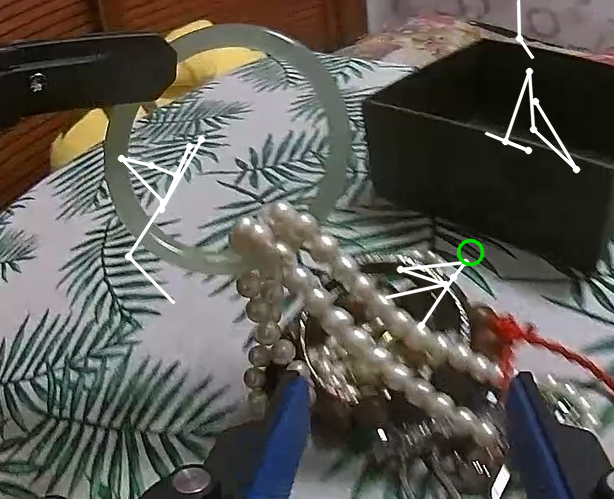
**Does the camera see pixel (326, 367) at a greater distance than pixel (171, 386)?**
No

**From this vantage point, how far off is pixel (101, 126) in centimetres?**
~68.5 cm

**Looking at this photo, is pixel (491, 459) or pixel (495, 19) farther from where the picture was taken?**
Pixel (495, 19)

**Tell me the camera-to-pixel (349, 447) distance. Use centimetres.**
~15.9 cm

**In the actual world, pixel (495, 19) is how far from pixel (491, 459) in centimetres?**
~222.6 cm

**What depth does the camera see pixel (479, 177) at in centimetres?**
~20.9 cm

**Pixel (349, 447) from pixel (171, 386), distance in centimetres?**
~7.9 cm

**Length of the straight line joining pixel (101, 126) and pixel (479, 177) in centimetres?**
~63.0 cm

